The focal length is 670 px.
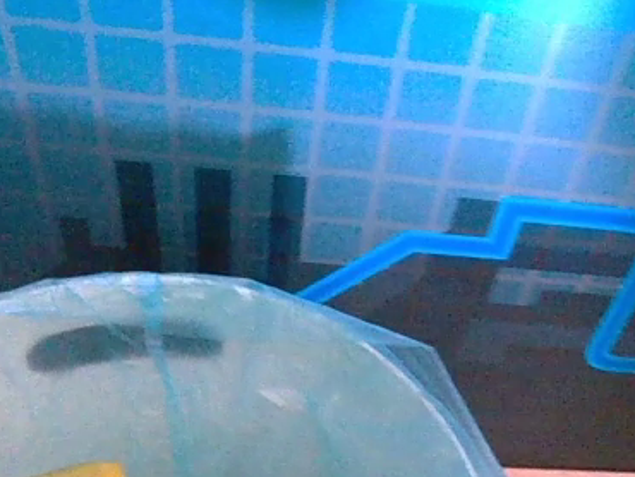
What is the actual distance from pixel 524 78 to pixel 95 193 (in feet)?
0.802

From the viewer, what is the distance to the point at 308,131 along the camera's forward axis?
14.21 inches

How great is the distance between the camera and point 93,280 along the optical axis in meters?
0.299

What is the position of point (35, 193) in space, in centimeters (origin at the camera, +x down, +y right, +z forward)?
(-2.6, -15.9, 39.3)

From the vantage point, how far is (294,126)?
360 millimetres

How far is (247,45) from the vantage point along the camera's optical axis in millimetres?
330

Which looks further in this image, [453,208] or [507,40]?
[453,208]

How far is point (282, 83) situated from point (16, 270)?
0.218m

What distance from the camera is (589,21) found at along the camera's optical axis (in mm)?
314

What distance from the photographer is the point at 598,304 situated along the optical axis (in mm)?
444

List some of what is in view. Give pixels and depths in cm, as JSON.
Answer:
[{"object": "bin", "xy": [393, 362], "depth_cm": 27.7}]

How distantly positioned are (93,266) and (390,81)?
8.75 inches

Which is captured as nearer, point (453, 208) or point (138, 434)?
point (138, 434)

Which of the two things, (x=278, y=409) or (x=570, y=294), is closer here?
(x=278, y=409)

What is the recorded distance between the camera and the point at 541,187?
381mm

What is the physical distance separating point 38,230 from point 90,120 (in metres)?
0.090

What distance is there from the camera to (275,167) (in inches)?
14.87

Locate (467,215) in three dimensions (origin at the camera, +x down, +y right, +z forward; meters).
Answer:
(-0.014, 0.091, 0.397)
